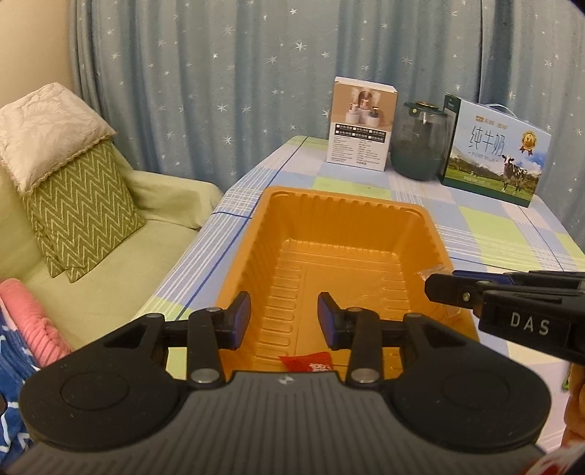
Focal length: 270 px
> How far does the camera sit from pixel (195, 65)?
0.76 m.
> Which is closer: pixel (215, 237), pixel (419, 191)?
Pixel (215, 237).
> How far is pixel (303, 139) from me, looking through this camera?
0.71 m.
